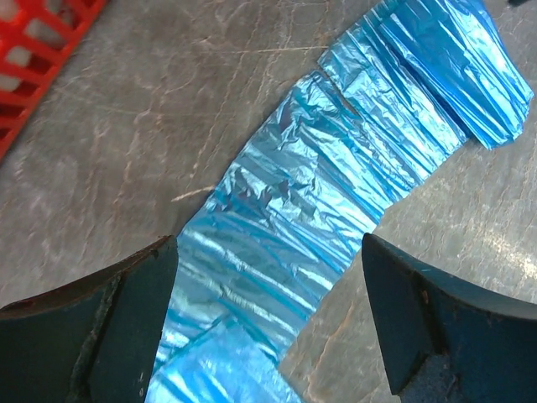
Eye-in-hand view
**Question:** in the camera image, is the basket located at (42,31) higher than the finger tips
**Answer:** yes

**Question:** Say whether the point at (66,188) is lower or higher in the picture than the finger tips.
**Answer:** higher

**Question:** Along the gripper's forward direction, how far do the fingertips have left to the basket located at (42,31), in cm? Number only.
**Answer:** 8.2

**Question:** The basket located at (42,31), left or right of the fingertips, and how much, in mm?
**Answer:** 108 to the left

